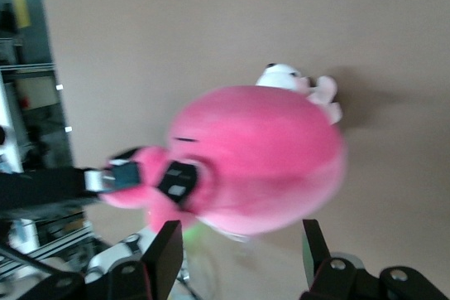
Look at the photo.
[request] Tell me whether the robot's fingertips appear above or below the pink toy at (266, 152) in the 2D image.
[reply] Below.
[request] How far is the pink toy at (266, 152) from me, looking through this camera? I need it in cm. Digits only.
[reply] 27.7
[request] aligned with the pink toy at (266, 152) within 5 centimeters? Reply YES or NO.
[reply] YES.
